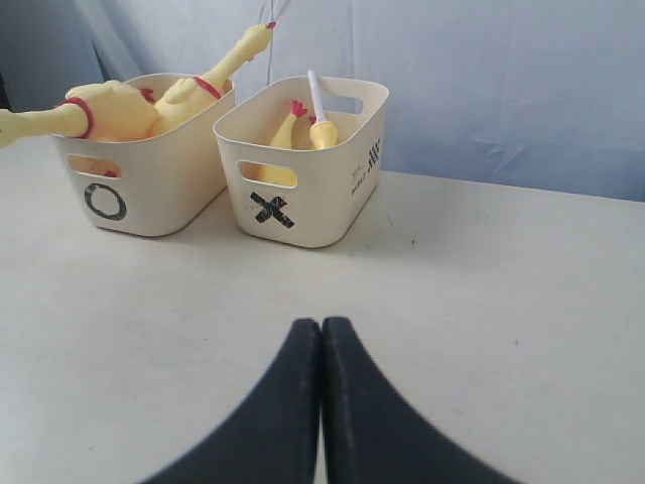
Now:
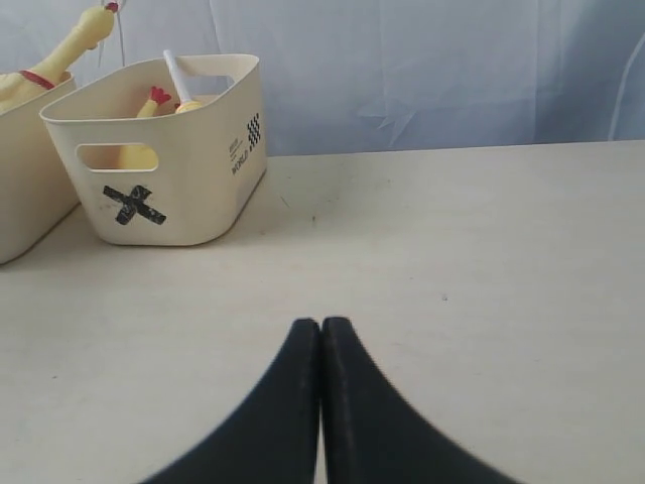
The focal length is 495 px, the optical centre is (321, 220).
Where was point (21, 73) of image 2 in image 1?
[195, 79]
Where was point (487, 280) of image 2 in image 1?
[556, 334]
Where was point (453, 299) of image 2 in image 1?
[521, 345]
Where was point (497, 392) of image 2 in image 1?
[540, 433]
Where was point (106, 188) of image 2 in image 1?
[253, 193]
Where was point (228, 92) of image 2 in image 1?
[359, 131]
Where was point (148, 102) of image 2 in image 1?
[290, 115]
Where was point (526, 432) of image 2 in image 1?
[556, 470]
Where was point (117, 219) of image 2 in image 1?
[256, 217]
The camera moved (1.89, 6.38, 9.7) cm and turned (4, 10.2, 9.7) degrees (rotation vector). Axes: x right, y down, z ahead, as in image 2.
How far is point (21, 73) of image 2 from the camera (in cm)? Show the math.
Match in image 1: (195, 79)
Lens distortion: small
Without the rotation = (195, 79) rotated by (-4, -10.2, -9.7) degrees = (78, 139)
Disparity in y = 139 − 73 = 66 px
Pixels from centre = 139 − 220 = -81 px
Depth = (focal length × move down − pixels from centre × move ahead) / disparity = (495 × 6.38 − (-81) × 9.7) / 66 = (3158.1 − (-785.7)) / 66 = 3943.8 / 66 = 59.8 cm
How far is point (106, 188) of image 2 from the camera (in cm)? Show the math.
Match in image 1: (253, 193)
Lens distortion: small
Without the rotation = (253, 193) rotated by (-4, -10.2, -9.7) degrees = (160, 247)
Disparity in y = 247 − 188 = 59 px
Pixels from centre = 247 − 220 = 27 px
Depth = (focal length × move down − pixels from centre × move ahead) / disparity = (495 × 6.38 − 27 × 9.7) / 59 = (3158.1 − 261.9) / 59 = 2896.2 / 59 = 49.1 cm
